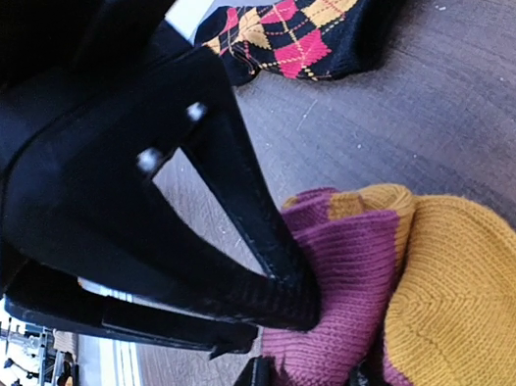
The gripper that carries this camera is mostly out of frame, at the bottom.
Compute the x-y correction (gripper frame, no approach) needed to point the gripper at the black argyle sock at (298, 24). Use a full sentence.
The in-plane displacement from the gripper axis to the black argyle sock at (298, 24) amounts to 0.5 centimeters to the left and 10.8 centimeters up.

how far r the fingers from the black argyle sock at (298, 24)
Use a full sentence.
Distance from the claw tips to the black argyle sock at (298, 24) is estimated at 19.1 centimeters.

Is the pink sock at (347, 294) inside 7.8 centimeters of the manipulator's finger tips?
yes

